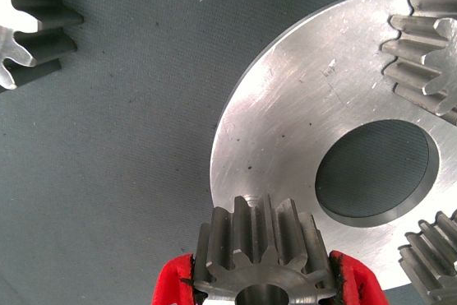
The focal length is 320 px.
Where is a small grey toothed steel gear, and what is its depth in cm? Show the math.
Location: (263, 271)
Endpoints: (194, 285), (325, 252)
Size in pixels = sqrt((325 - 194)^2 + (285 - 252)^2) = 135 px
Actual size: about 3.6 cm
Depth = focal length * actual size / size in pixels = 320 * 3.6 / 135 = 8.5 cm
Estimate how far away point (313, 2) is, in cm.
10.8
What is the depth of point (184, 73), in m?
0.118
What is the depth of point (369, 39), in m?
0.106
